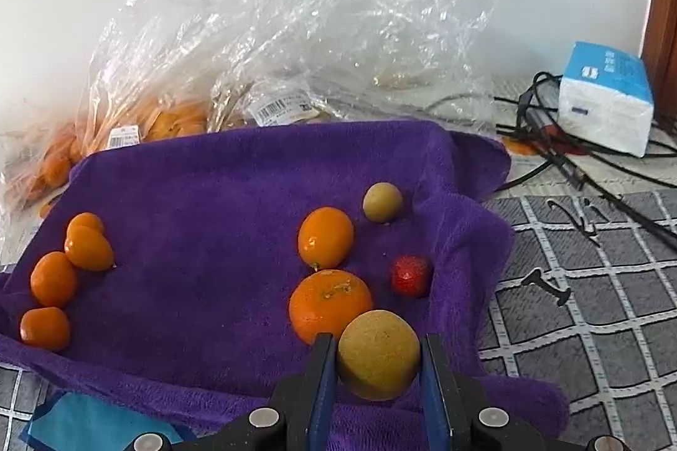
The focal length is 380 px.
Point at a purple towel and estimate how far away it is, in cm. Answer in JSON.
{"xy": [222, 198], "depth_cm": 27.7}
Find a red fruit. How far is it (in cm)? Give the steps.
Position in the image: (412, 275)
Opposite edges: (407, 296), (413, 256)
Size in the image = sqrt((413 - 407)**2 + (296 - 256)**2) = 40 px
Actual size ~ 2.1 cm
Depth = focal length * actual size / size in the image = 380 * 2.1 / 40 = 19.9 cm
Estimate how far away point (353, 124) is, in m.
0.269
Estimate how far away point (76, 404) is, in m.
0.172
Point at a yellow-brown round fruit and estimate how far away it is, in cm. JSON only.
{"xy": [379, 353], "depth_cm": 10.6}
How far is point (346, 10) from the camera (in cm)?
28.8
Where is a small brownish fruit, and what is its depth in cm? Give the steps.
Position in the image: (382, 202)
Opposite edges: (369, 221), (395, 186)
Size in the image = sqrt((395 - 369)**2 + (221 - 186)**2) = 44 px
Actual size ~ 2.7 cm
Depth = focal length * actual size / size in the image = 380 * 2.7 / 44 = 23.3 cm
